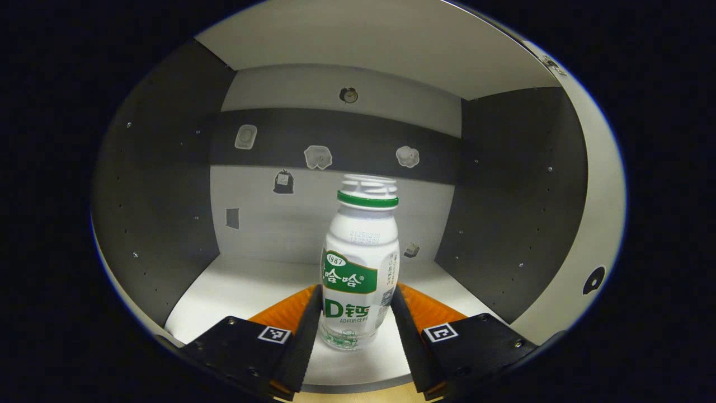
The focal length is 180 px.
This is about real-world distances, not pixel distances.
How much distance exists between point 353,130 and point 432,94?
200 millimetres

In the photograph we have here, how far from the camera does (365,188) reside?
0.095 metres

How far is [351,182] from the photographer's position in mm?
97

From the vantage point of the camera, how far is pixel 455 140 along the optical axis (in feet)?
1.050

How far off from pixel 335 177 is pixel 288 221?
4.94 inches

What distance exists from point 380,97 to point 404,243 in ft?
1.109

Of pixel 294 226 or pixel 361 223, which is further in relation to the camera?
pixel 294 226

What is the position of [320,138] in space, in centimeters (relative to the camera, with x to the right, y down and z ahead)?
(-6.0, -12.6, 28.0)

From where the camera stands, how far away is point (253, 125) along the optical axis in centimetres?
24.9

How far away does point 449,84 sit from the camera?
0.799 ft

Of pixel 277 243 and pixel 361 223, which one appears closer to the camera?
pixel 361 223

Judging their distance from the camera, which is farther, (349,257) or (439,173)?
(439,173)

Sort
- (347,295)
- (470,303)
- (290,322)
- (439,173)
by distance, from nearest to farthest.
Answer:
(290,322) < (347,295) < (470,303) < (439,173)

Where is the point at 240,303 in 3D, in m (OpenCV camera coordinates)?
(-0.173, 0.167, 0.185)

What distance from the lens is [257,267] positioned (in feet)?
0.959

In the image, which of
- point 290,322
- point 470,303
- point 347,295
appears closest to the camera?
point 290,322

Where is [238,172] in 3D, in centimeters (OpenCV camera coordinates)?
(-21.1, -6.5, 26.7)

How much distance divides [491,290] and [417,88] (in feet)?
1.495

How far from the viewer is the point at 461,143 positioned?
0.321 m

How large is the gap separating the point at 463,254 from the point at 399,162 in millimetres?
245

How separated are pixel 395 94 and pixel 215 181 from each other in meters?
0.391

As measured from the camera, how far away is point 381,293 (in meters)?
0.102

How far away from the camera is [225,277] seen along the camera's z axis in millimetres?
231
